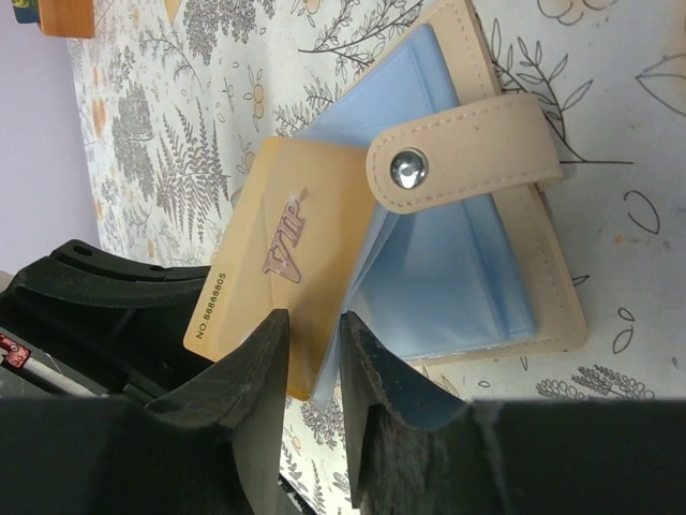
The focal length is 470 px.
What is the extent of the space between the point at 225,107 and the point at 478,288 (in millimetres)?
188

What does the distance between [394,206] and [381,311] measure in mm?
58

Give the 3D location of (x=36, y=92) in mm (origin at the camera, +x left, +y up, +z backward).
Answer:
(432, 232, -627)

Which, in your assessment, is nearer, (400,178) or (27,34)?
(400,178)

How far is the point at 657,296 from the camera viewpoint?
0.353ft

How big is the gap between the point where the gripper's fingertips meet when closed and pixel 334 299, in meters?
0.009

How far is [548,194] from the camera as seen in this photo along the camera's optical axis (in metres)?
0.12

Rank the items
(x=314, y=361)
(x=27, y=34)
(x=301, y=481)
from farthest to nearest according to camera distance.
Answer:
(x=27, y=34), (x=301, y=481), (x=314, y=361)

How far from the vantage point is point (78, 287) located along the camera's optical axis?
0.16m

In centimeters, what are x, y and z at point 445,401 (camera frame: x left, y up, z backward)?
(-1.7, -2.4, -7.6)

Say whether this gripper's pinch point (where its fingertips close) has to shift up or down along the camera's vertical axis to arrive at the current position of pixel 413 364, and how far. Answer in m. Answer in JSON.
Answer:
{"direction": "down", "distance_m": 0.020}

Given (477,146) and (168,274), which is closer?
(477,146)

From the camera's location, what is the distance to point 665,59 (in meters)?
0.10

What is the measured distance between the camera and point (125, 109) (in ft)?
1.40

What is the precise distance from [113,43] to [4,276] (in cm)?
33.1

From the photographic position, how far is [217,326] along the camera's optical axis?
15.4 centimetres

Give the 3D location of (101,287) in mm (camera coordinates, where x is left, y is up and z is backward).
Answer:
(90, -11, -166)

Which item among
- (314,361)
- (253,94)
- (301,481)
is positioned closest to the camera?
(314,361)

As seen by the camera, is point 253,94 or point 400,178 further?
point 253,94

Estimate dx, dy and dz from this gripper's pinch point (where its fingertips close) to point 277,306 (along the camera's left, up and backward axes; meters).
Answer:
(0.013, 0.004, -0.005)

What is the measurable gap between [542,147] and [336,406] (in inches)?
6.26

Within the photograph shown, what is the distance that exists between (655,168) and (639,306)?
31mm

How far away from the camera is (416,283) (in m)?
0.15

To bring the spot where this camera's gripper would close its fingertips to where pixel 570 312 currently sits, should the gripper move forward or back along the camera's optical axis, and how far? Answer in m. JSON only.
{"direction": "back", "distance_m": 0.029}

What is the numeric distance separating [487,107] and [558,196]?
0.03 m

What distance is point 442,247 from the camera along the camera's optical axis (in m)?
0.14

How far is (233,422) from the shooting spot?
0.06m
